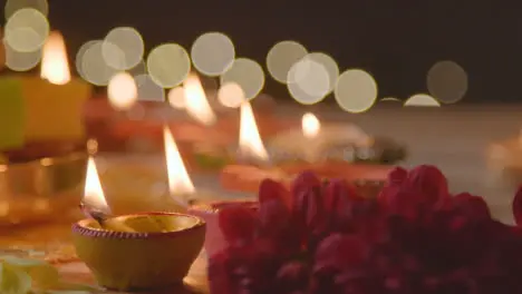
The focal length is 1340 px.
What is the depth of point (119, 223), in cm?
66.8
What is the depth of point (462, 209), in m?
0.592
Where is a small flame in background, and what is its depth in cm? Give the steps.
Pixel: (176, 168)
Opposite edges: (165, 126), (185, 199)
Size in pixels = √((185 − 165)² + (199 − 126)²) = 76 px
Actual size ≈ 4.0 cm
Depth = focal length × actual size ÷ size in pixels = 1340 × 4.0 ÷ 76 = 70.5 cm
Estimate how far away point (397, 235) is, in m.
0.589
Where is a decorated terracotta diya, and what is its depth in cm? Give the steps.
Pixel: (139, 248)
Opposite edges: (77, 252), (202, 245)
Size in pixels = √((202 − 77)² + (252 − 245)²) = 125 px
Actual size ≈ 6.1 cm
Depth = focal length × actual size ÷ size in pixels = 1340 × 6.1 ÷ 125 = 65.4 cm
